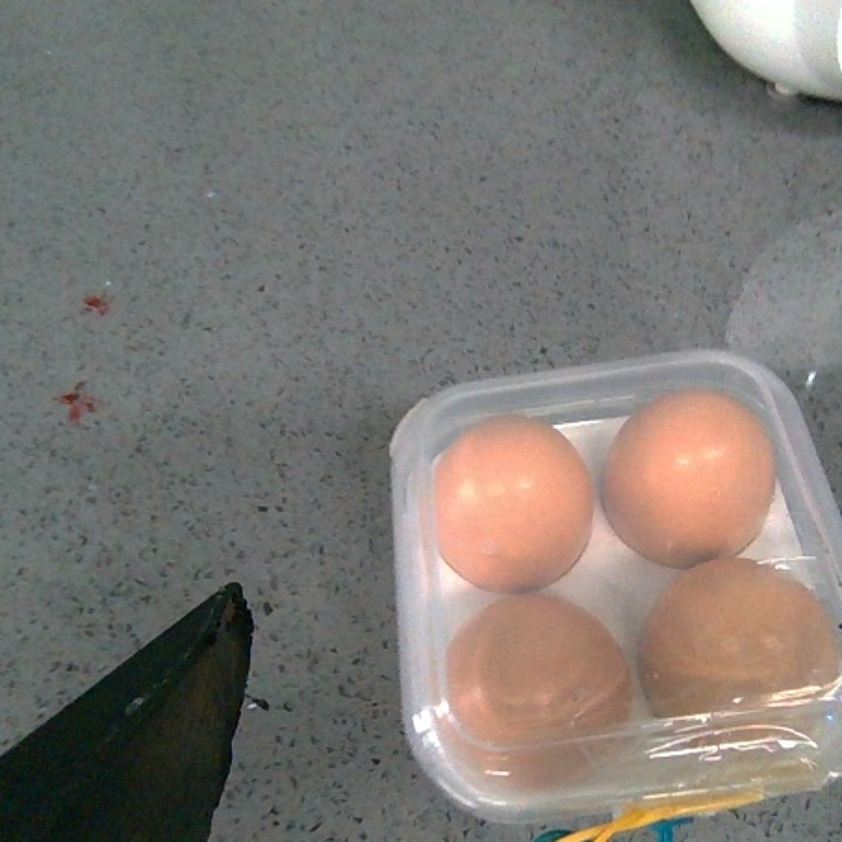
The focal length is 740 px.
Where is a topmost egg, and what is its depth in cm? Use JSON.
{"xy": [690, 462], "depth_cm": 16.7}
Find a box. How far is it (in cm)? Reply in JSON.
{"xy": [755, 752], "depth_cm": 14.3}
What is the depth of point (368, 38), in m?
0.38
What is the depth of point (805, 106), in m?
0.32
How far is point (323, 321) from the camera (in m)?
0.28
